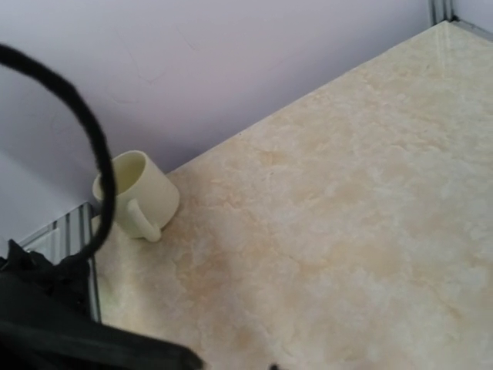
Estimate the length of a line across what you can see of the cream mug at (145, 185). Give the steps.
Actual size ≈ 11.9 cm
Endpoints: (144, 154), (148, 240)
Apparent size = √((148 - 144)² + (240 - 154)²) = 86 px
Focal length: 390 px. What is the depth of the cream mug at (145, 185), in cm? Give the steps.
Distance = focal length · actual size / apparent size = 390 · 11.9 / 86 = 54.0 cm
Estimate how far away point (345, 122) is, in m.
0.550
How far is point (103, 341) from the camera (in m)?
0.110
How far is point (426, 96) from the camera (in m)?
0.522
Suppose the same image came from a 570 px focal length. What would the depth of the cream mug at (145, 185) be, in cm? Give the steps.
Distance = focal length · actual size / apparent size = 570 · 11.9 / 86 = 78.9 cm
